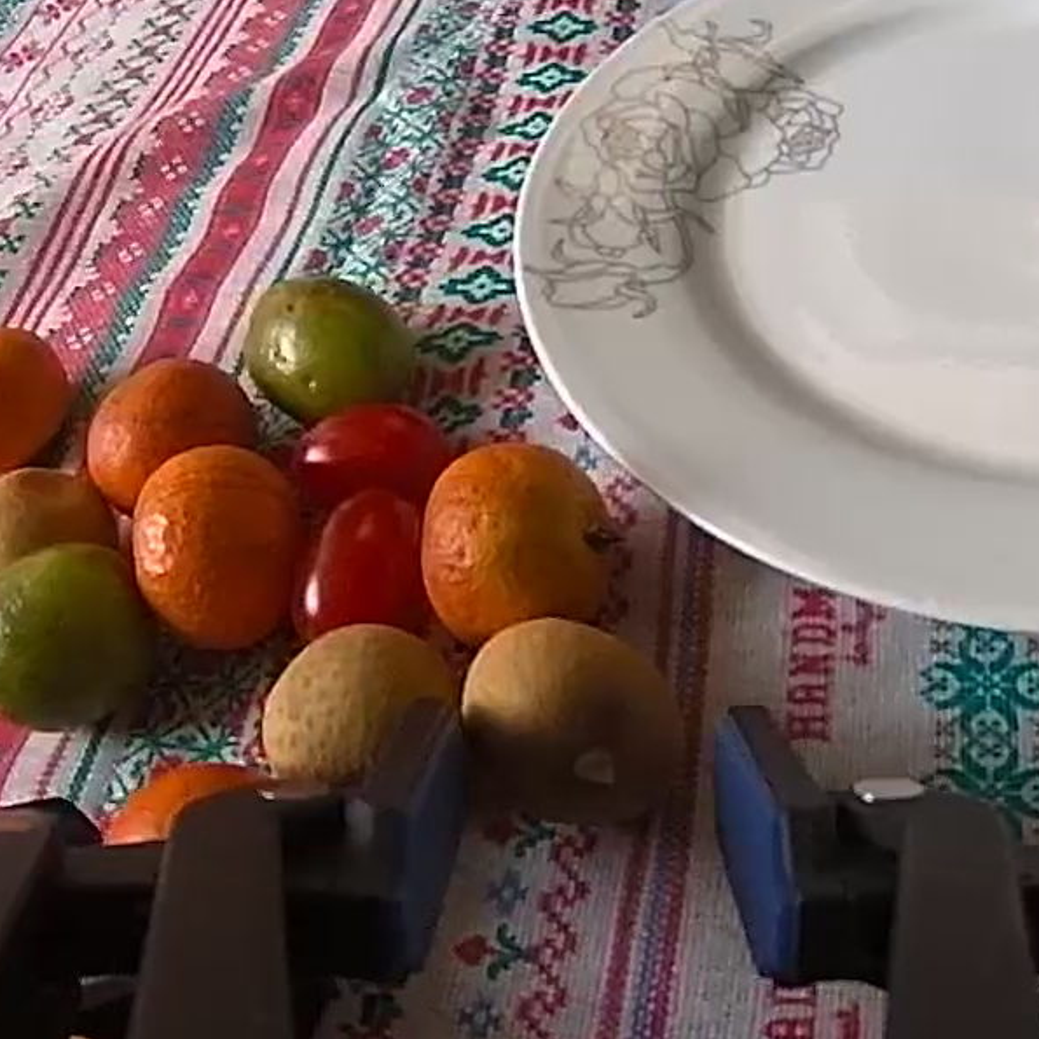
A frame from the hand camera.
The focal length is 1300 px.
Between the green fruit @ (63, 636) and the tan fruit @ (568, 715), which is further from where the shot was taken? Answer in a sentence.
Answer: Comparing the tan fruit @ (568, 715) with the green fruit @ (63, 636), the object at greater depth is the green fruit.
What does the small orange @ (219, 517) measure across (cm)? Answer in a sentence.
Answer: A grasp on the small orange @ (219, 517) requires a jaw opening of about 3 cm.
Compute the depth of the small orange @ (219, 517) in camera coordinates. I need it in cm. Answer in a sentence.
Answer: The distance between the camera and the small orange @ (219, 517) comes out to 19 cm.
what's the real distance the green fruit @ (63, 636) to the small orange @ (219, 517)
I need it in cm. Answer in a sentence.
Answer: The distance separating the green fruit @ (63, 636) and the small orange @ (219, 517) is roughly 3 cm.
